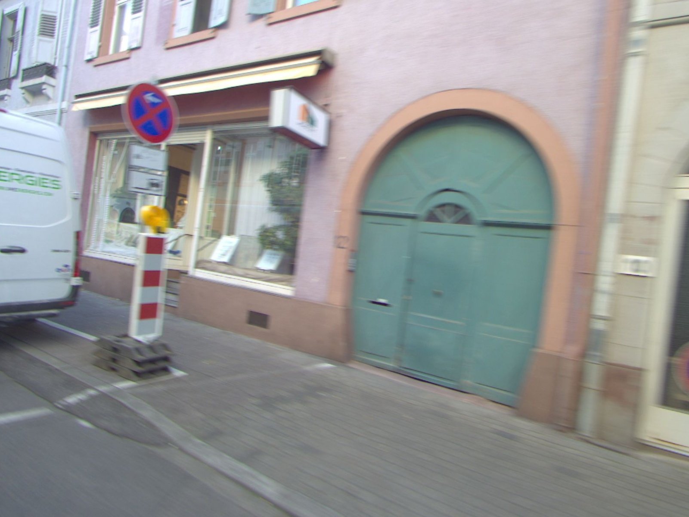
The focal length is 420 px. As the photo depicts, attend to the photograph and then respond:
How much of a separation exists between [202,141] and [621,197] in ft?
22.4

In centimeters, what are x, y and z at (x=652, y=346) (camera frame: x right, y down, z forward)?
(308, 85, 413)

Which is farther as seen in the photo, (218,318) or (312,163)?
(218,318)

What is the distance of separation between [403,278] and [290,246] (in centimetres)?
207

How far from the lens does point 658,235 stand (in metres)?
3.99

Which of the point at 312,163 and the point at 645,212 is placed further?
the point at 312,163

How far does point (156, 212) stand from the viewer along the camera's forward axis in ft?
28.0

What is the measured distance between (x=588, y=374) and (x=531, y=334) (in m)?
0.70

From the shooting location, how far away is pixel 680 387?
13.2ft

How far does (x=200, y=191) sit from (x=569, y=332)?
772cm

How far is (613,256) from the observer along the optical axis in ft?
13.4

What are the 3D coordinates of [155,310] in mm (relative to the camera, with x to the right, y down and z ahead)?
(-1987, 533, 4538)

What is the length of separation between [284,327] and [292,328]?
0.16 metres

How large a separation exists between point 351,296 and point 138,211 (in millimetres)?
6611

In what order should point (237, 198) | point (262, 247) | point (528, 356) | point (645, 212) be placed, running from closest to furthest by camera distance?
point (645, 212), point (528, 356), point (262, 247), point (237, 198)

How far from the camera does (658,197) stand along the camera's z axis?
158 inches

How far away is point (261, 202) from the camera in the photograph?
797cm

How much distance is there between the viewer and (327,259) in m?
6.07

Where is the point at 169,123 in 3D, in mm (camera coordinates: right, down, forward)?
(-1878, -1387, 4662)

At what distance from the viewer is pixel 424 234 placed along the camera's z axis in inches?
218

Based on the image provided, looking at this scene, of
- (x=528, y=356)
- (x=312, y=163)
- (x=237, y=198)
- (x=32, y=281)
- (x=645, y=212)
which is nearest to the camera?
(x=645, y=212)

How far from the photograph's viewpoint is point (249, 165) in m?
8.29

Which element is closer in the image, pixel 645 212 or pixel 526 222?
pixel 645 212
